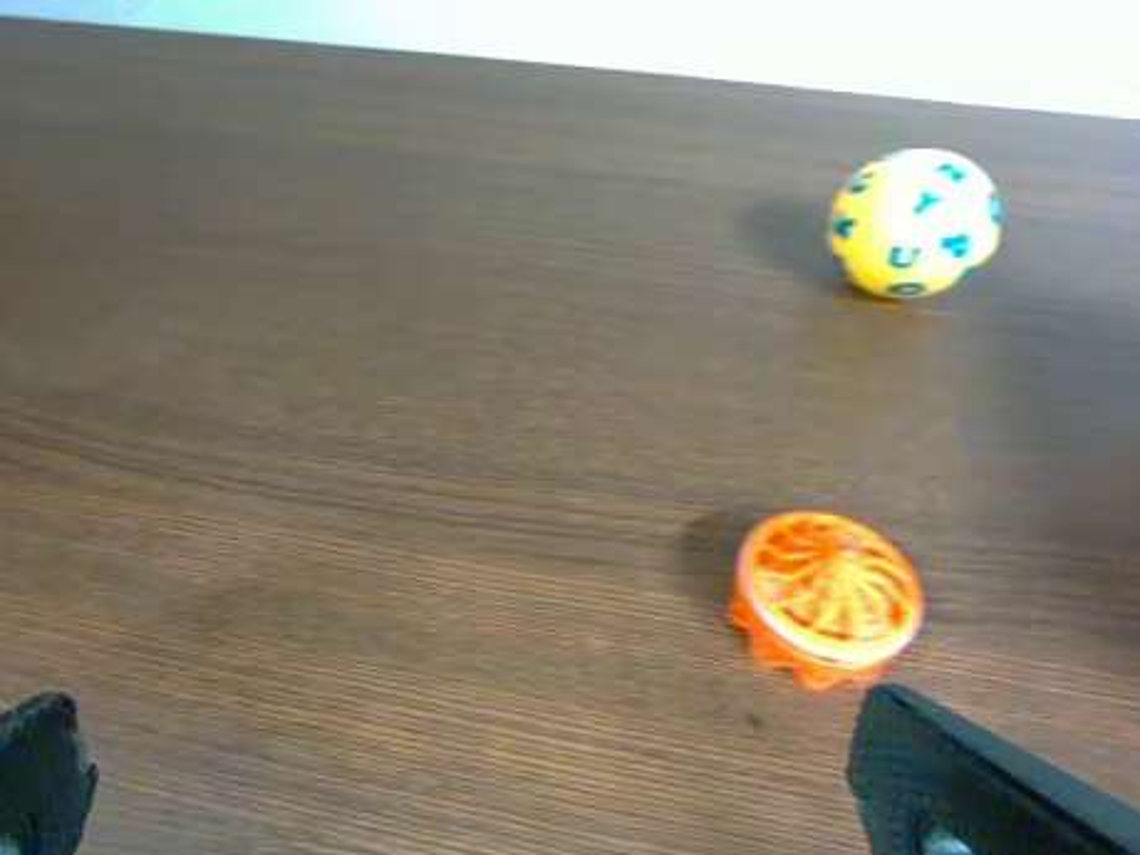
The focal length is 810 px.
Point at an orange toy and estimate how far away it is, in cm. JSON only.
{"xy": [826, 608], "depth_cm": 23.4}
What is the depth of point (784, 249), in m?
0.408
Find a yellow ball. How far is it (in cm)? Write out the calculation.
Location: (913, 219)
Opposite edges: (872, 164), (958, 281)
Size in pixels = sqrt((958 - 872)^2 + (281 - 164)^2) = 145 px
Real size ≈ 6.3 cm
Distance from the camera = focal length * real size / size in pixels = 810 * 6.3 / 145 = 35.2 cm
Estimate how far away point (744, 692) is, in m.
0.243
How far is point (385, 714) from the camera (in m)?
0.236
